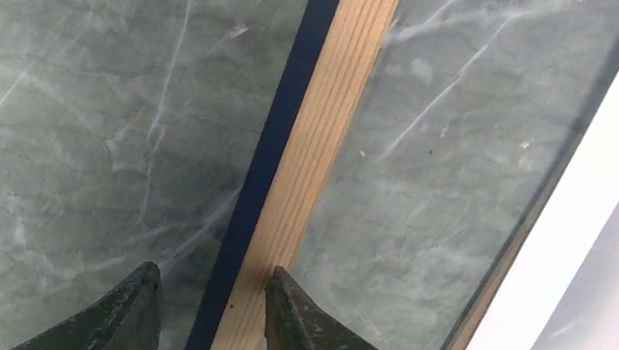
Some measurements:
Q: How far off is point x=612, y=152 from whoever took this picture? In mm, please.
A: Maybe 211 millimeters.
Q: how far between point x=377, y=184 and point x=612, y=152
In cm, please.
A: Somewhere around 9.4 centimeters.
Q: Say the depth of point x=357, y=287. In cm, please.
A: Point x=357, y=287 sits about 19.2 centimeters away.
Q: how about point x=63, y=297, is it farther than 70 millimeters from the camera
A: Yes
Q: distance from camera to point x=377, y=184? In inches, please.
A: 7.0 inches, roughly.
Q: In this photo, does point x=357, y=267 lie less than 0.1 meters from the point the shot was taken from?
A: No
